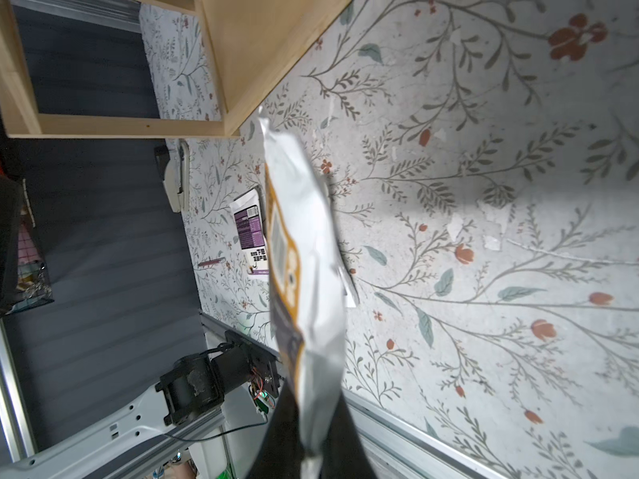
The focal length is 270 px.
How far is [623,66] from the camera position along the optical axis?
0.120m

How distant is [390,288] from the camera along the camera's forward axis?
0.240 m

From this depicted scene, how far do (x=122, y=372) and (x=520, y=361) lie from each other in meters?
0.790

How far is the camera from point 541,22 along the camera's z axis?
13.6cm

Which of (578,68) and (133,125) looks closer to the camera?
(578,68)

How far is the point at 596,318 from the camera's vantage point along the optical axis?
0.472 ft

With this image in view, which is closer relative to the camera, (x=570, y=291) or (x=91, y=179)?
(x=570, y=291)

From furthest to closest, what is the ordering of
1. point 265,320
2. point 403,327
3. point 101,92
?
1. point 101,92
2. point 265,320
3. point 403,327

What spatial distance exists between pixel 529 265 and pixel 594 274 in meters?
0.026

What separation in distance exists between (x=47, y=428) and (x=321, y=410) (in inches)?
32.00

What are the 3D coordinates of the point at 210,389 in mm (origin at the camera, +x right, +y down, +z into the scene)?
(-184, 235, 453)

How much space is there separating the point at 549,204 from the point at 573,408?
0.365ft

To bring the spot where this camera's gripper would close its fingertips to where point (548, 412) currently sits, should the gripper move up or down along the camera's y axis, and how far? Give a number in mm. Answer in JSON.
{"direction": "down", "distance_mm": 50}

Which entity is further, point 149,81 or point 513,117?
point 149,81

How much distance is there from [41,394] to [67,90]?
0.616m

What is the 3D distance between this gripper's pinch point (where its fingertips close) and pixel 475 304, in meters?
0.143

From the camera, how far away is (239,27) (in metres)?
0.298

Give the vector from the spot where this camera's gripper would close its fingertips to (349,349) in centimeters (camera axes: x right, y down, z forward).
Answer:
(3.4, 6.4, 20.2)

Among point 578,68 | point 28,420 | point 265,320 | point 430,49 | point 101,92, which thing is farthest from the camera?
point 101,92

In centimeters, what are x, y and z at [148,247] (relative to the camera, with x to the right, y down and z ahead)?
(-43.6, 1.9, 67.6)

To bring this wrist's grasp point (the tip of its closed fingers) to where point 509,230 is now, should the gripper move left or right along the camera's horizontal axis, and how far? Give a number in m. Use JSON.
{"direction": "right", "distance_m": 0.116}

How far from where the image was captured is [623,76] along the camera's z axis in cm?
12.1

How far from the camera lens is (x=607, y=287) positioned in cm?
13.8

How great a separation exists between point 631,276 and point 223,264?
21.20 inches

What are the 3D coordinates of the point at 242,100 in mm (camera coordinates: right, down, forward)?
(-93, -157, 320)

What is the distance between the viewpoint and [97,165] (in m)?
0.615

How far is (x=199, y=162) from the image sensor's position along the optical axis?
535 mm
